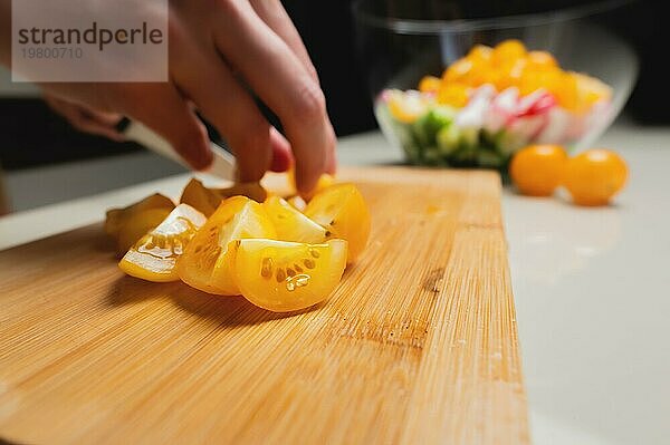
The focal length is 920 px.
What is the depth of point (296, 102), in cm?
36.2
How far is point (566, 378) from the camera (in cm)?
28.7
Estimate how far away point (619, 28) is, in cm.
56.9
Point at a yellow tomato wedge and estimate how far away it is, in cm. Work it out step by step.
Position in the image: (287, 272)
Edge pixels: (235, 273), (343, 270)
Size in pixels = √((343 − 235)² + (273 − 270)²) = 108 px
Physical size ≈ 3.5 cm
Depth = focal length × physical size / size in pixels = 920 × 3.5 / 108 = 29.8 cm
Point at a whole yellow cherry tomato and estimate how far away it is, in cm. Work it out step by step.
Position in the image: (595, 176)
Edge pixels: (567, 189), (625, 163)
Size in pixels = √((625 − 567)² + (189 − 163)²) = 64 px
Physical size ≈ 3.0 cm
Depth = focal length × physical size / size in pixels = 920 × 3.0 / 64 = 43.1 cm
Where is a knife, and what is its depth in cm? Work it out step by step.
Position in the image: (166, 150)
Edge pixels: (116, 126), (236, 171)
Size in pixels = √((236 − 116)² + (171 − 126)²) = 128 px
Physical size ≈ 6.0 cm
Depth = focal length × physical size / size in pixels = 920 × 6.0 / 128 = 43.1 cm
